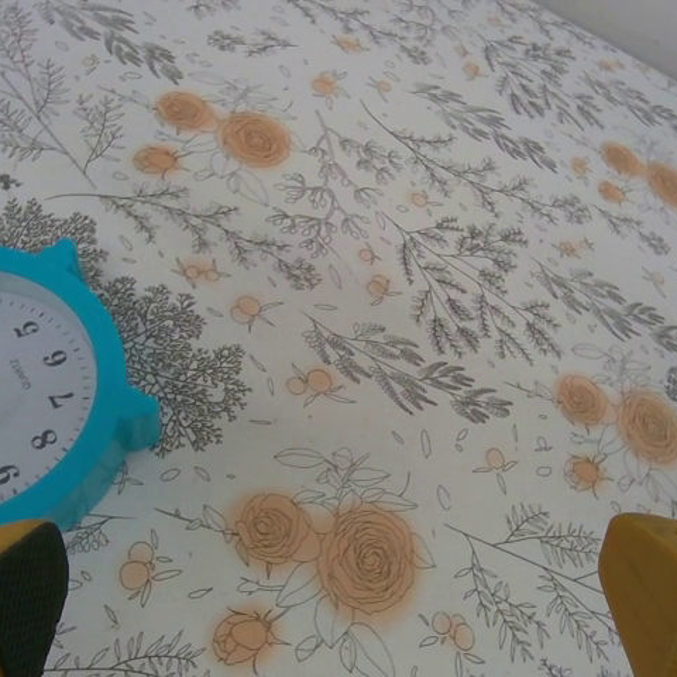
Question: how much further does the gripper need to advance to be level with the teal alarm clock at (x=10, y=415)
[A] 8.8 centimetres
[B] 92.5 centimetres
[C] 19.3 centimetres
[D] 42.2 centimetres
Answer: [A]

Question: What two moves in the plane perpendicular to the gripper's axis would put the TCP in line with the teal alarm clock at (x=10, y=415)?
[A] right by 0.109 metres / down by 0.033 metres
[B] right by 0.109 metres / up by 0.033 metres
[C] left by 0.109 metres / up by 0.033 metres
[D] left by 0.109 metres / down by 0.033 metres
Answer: [D]

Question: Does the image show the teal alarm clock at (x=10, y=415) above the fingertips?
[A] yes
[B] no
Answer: [A]

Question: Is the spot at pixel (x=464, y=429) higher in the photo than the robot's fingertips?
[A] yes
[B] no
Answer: [A]

